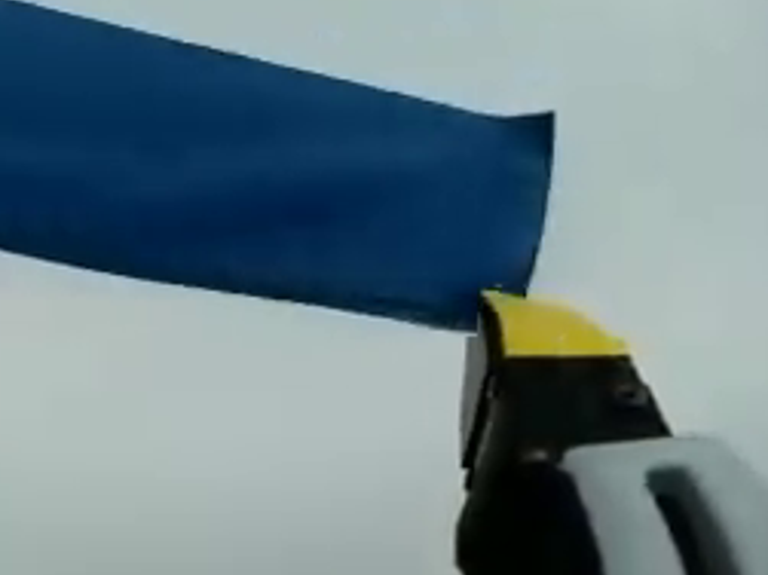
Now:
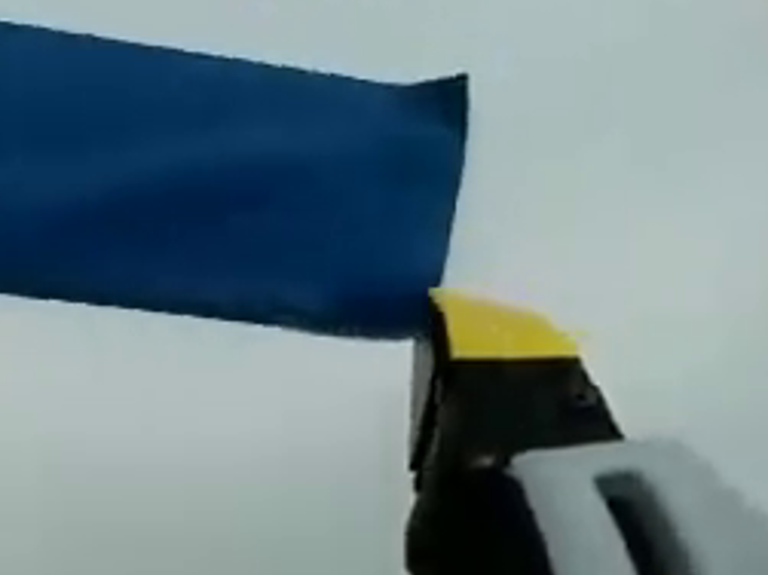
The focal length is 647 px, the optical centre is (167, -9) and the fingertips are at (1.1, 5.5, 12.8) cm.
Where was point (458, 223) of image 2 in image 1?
[543, 246]
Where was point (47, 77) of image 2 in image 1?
[157, 81]
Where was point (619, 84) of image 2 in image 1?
[672, 127]
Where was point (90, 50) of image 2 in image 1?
[201, 59]
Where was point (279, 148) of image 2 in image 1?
[384, 164]
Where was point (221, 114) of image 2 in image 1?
[322, 129]
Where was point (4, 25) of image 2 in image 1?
[117, 29]
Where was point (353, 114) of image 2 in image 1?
[449, 139]
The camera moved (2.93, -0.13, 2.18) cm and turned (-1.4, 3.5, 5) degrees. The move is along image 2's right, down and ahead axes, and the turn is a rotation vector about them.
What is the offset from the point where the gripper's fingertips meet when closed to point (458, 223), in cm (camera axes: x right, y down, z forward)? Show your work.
Match in image 1: (543, 246)
Lens distortion: too large to triangulate
Depth ≈ 15.9 cm
Right of the camera ≈ 8.1 cm
Down from the camera ≈ 6.5 cm
Offset = (right, down, depth) - fingertips = (8.1, 6.5, 15.9) - (1.1, 5.5, 12.8) = (7.0, 1.0, 3.1) cm
Would the fingertips close on that exact spot? no
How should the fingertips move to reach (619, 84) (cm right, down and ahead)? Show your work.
Match in image 1: (672, 127)
Lens distortion: too large to triangulate
Depth ≈ 18.4 cm
Right of the camera ≈ 15.7 cm
Down from the camera ≈ 3.2 cm
Offset = (right, down, depth) - fingertips = (15.7, 3.2, 18.4) - (1.1, 5.5, 12.8) = (14.6, -2.3, 5.6) cm
Would the fingertips close on that exact spot? no
